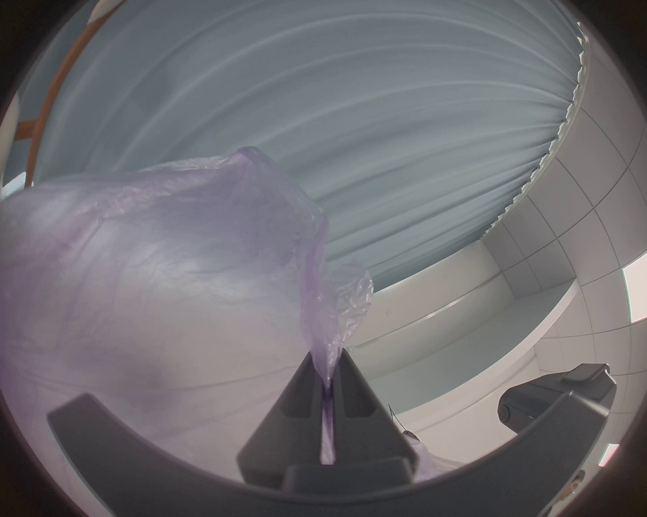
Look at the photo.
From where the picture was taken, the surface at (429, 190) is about 69.3 centimetres away.
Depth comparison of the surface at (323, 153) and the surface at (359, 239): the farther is the surface at (359, 239).
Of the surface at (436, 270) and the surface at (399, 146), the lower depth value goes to the surface at (399, 146).
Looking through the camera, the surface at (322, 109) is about 32.3 centimetres away.
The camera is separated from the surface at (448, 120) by 39.7 centimetres.
